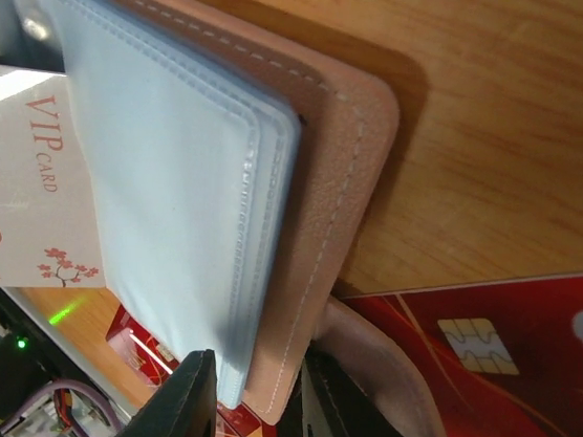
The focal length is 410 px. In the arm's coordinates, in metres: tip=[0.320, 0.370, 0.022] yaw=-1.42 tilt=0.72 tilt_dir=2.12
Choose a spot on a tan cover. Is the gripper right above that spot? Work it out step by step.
Tan cover: pixel (348, 112)
Spot straight below the gripper: (271, 357)
Error right in the image ~ 0.010 m
Error up in the image ~ 0.064 m
Image right, in the arm's axes = (cos(yaw), sin(yaw)) = (cos(-1.42), sin(-1.42)) = (0.150, -0.989)
Image up, in the arm's axes = (-sin(yaw), cos(yaw)) = (0.989, 0.150)
Move = error right * image right + error up * image up = 0.010 * (0.150, -0.989) + 0.064 * (0.989, 0.150) = (0.065, 0.000) m
Goal = tip + move = (0.320, 0.370) + (0.065, 0.000) = (0.385, 0.370) m
Length of the move = sqrt(0.065**2 + 0.000**2) = 0.065 m
Lined up (within 0.02 m)? 0.065 >= 0.02, so no
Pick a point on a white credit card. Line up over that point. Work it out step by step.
White credit card: pixel (5, 171)
Spot straight below the gripper: (271, 357)
Error right in the image ~ -0.074 m
Error up in the image ~ 0.031 m
Image right, in the arm's axes = (cos(yaw), sin(yaw)) = (cos(-1.42), sin(-1.42)) = (0.150, -0.989)
Image up, in the arm's axes = (-sin(yaw), cos(yaw)) = (0.989, 0.150)
Move = error right * image right + error up * image up = -0.074 * (0.150, -0.989) + 0.031 * (0.989, 0.150) = (0.020, 0.078) m
Goal = tip + move = (0.320, 0.370) + (0.020, 0.078) = (0.340, 0.448) m
Length of the move = sqrt(0.020**2 + 0.078**2) = 0.081 m
Lined up before the move (within 0.02 m)? 0.081 >= 0.02, so no
